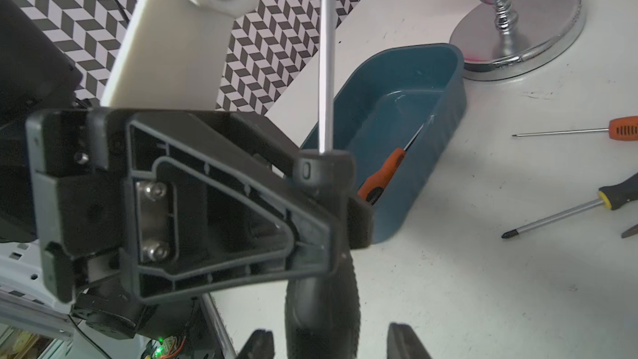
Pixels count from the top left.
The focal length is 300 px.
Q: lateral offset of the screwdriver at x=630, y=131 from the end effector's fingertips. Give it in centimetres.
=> 25.0 cm to the right.
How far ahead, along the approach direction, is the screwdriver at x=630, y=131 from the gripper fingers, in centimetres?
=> Approximately 16.3 cm.
